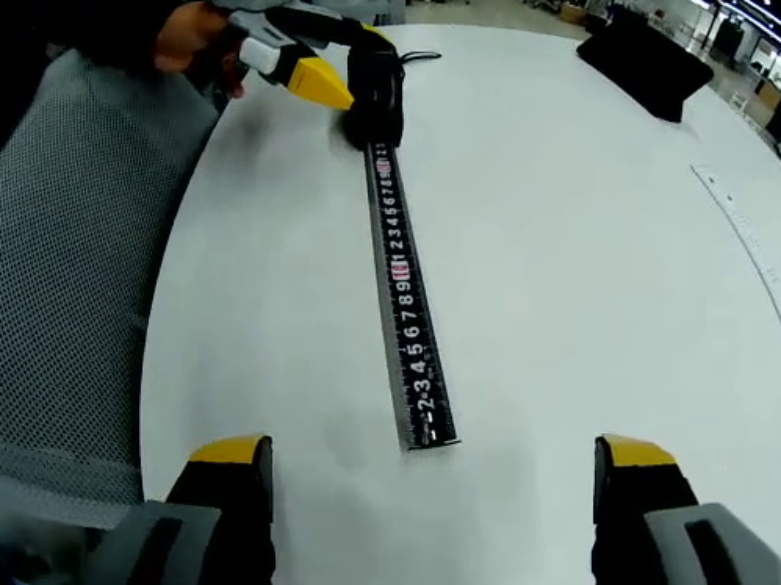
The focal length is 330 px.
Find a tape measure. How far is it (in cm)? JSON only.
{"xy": [426, 424], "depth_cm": 14.9}
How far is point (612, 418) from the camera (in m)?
0.163
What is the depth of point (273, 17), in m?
0.198
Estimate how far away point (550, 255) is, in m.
0.219
